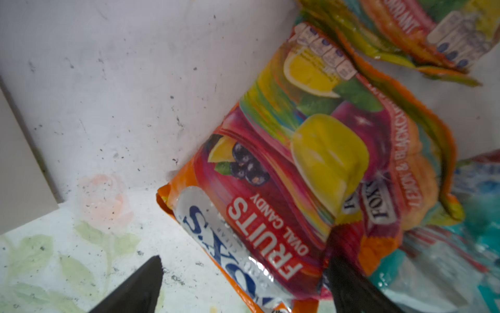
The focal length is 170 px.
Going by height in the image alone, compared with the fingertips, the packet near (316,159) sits higher.
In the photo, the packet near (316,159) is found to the right of the gripper.
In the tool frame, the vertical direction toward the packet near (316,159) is up.
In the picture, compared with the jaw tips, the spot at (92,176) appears higher.
